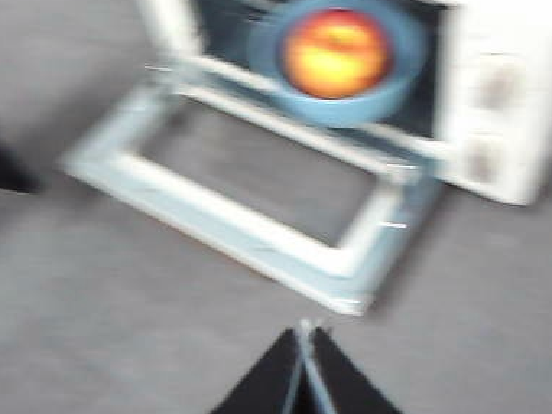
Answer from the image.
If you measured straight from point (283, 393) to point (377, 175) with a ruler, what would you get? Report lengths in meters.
0.50 meters
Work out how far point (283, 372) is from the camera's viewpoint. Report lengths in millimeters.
106 millimeters
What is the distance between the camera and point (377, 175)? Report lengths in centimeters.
59 centimeters
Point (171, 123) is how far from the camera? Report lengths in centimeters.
66 centimeters
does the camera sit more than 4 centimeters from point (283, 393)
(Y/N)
Y
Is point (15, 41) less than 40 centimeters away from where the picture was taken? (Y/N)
N
